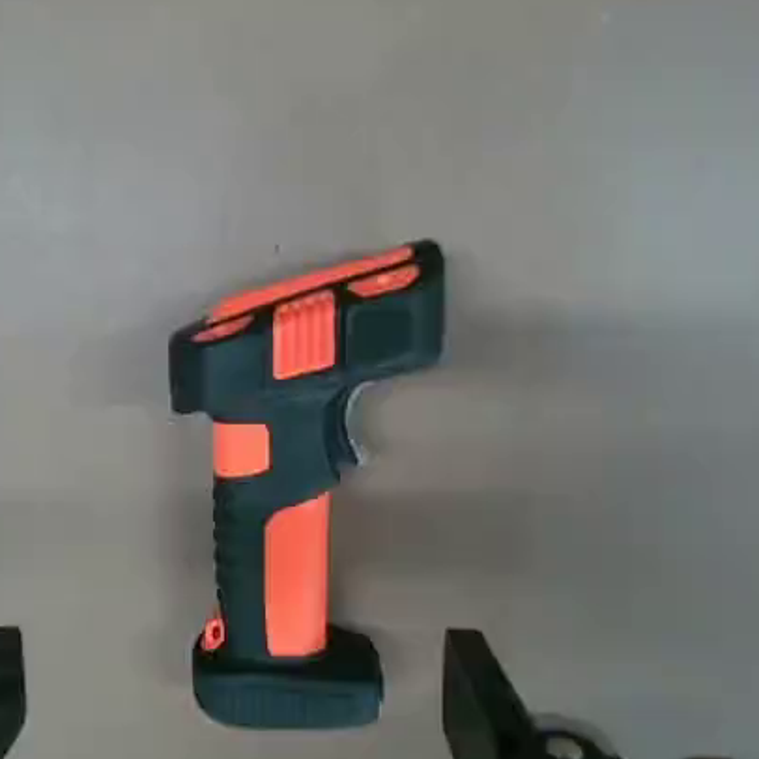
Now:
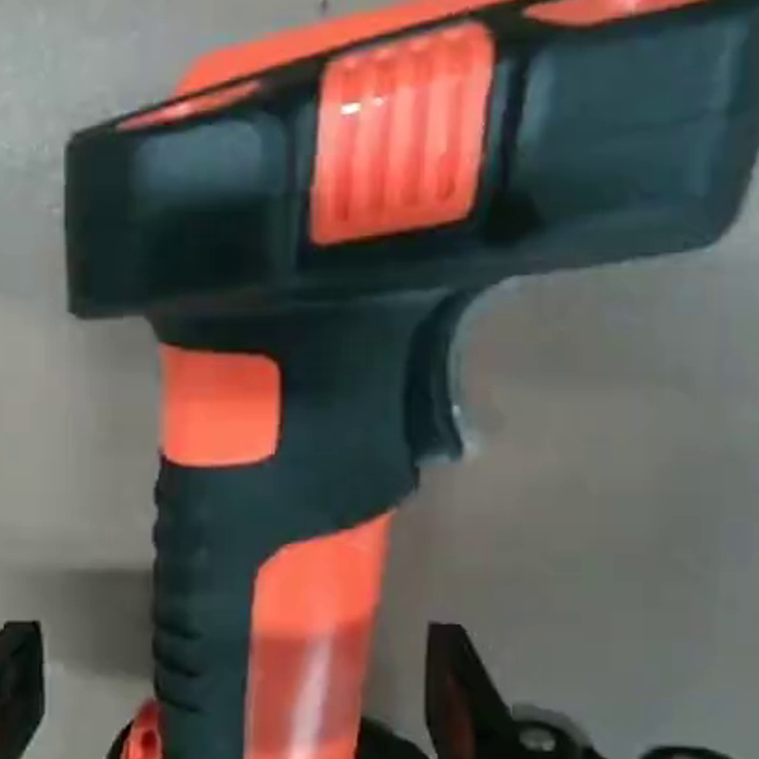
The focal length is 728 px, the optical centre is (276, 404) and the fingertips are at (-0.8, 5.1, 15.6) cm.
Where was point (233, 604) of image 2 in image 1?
[254, 546]
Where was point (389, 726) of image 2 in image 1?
[350, 629]
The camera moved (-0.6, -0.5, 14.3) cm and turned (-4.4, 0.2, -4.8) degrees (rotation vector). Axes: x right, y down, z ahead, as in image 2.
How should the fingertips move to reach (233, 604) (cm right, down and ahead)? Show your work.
Same point in image 1: (254, 546)
Lens distortion: small
Corrected for the turn = (254, 546) rotated by (4.4, -0.2, 4.8) degrees = (242, 486)
Parallax in y = 486 - 604 = -118 px
Pixels from centre = 486 - 404 = 82 px
Depth = (focal length × move down - pixels from centre × move ahead) / parallax = (728 × (-0.5) - 82 × 14.3) / (-118) = (-364 - 1172.6) / (-118) = -1536.6 / (-118) = 13.0 cm
Right of the camera = (x - centre x) × depth / focal length = (233 - 276) × 13.0 / 728 = -0.8 cm
Down from the camera = (y - centre y) × depth / focal length = (604 - 404) × 13.0 / 728 = 3.6 cm
Offset = (right, down, depth) - fingertips = (-0.8, 3.6, 13.0) - (-0.8, 5.1, 15.6) = (0.0, -1.5, -2.6) cm
Between the fingers? maybe
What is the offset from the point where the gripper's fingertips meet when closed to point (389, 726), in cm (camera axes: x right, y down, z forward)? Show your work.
Same point in image 1: (350, 629)
Lens distortion: small
Corrected for the turn = (350, 629) rotated by (4.4, -0.2, 4.8) degrees = (330, 574)
Parallax in y = 574 - 726 = -152 px
Pixels from centre = 574 - 404 = 170 px
Depth = (focal length × move down - pixels from centre × move ahead) / parallax = (728 × (-0.5) - 170 × 14.3) / (-152) = (-364 - 2431) / (-152) = -2795 / (-152) = 18.4 cm
Right of the camera = (x - centre x) × depth / focal length = (389 - 276) × 18.4 / 728 = 2.9 cm
Down from the camera = (y - centre y) × depth / focal length = (726 - 404) × 18.4 / 728 = 8.1 cm
Offset = (right, down, depth) - fingertips = (2.9, 8.1, 18.4) - (-0.8, 5.1, 15.6) = (3.7, 3.0, 2.8) cm
Between the fingers? no
